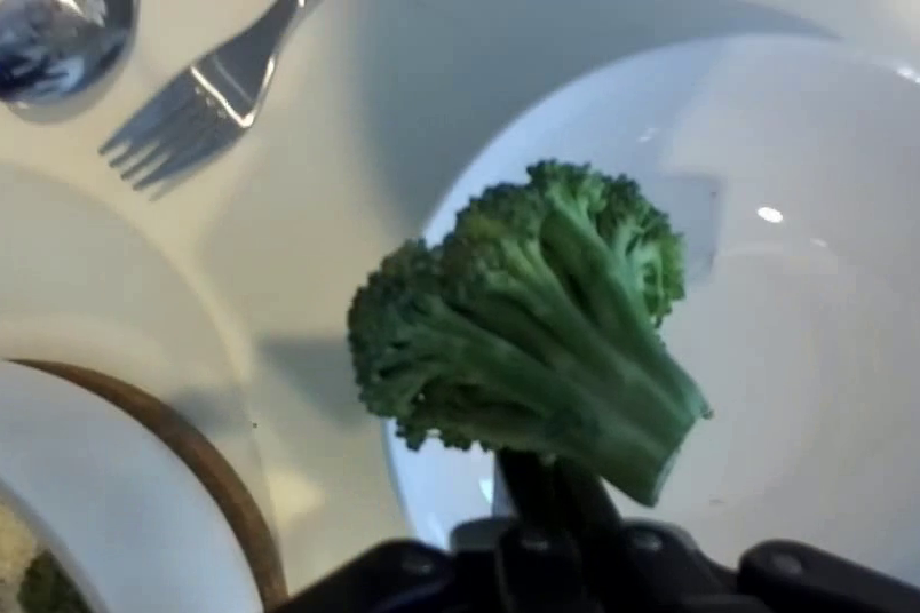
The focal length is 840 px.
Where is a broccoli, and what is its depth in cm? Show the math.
Position in the image: (509, 356)
Endpoints: (508, 449), (577, 165)
Size in pixels = √((577 − 508)² + (449 − 165)²) = 292 px
Real size ≈ 5.7 cm
Distance = focal length × real size ÷ size in pixels = 840 × 5.7 ÷ 292 = 16.4 cm
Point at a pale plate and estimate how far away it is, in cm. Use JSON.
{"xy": [886, 327], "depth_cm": 25.1}
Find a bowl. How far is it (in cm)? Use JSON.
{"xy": [108, 495], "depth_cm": 18.7}
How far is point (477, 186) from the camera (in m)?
0.221
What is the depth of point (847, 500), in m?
0.256
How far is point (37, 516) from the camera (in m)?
0.163
